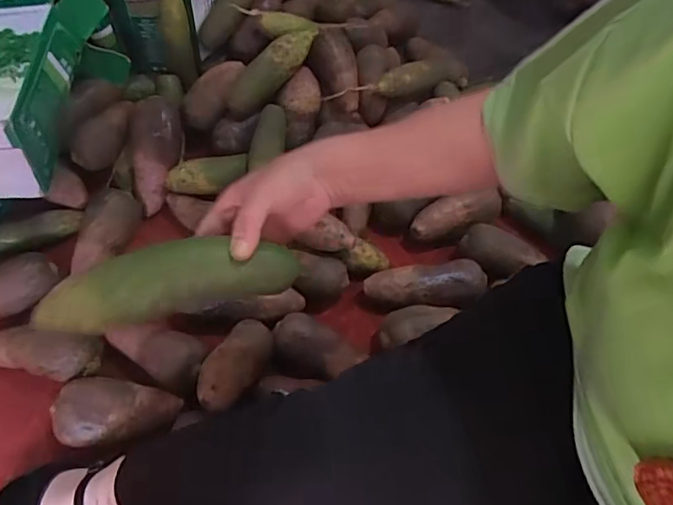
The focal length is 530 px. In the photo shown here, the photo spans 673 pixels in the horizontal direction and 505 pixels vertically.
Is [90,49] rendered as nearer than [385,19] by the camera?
Yes

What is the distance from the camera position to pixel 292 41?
0.862m

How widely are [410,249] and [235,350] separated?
33.2cm

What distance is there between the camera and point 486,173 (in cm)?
44.3

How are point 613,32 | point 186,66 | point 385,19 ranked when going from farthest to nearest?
point 385,19
point 186,66
point 613,32

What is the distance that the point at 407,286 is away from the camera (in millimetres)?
787

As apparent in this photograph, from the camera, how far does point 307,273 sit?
0.767m

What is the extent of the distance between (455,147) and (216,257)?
20.9 centimetres

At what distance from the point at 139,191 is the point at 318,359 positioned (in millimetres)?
420

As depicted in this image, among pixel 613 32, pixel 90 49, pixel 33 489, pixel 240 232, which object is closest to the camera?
pixel 613 32

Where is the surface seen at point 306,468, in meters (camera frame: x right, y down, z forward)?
(-0.022, 0.143, 0.360)

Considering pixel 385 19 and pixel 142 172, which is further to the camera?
pixel 385 19

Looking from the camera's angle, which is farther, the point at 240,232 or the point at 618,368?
the point at 240,232

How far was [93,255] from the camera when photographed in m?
0.751

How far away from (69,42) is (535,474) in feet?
2.613

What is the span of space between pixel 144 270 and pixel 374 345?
427 mm

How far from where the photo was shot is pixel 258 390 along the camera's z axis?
72.0cm

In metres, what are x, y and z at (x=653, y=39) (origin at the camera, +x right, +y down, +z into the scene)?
(0.138, -0.094, 0.243)

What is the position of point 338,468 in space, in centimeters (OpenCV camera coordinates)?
(0.0, 14.4, 36.4)

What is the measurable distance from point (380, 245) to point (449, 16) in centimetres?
65.2

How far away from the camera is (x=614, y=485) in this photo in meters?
0.360

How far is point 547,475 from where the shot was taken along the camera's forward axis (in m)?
0.391

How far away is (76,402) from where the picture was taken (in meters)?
0.630
